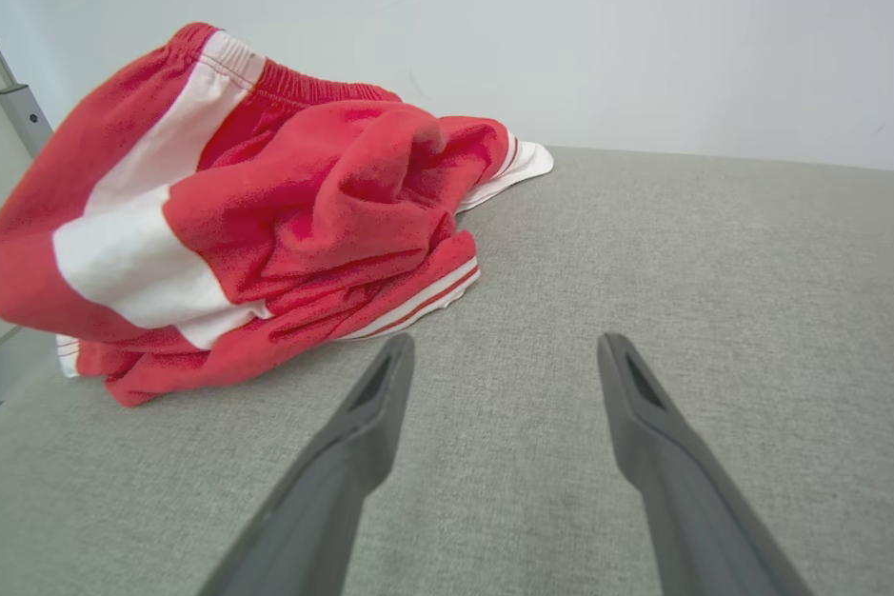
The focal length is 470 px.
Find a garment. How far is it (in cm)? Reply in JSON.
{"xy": [268, 210], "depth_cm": 17.7}
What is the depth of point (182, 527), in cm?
16.6
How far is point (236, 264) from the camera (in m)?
0.183
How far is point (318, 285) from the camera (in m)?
0.197
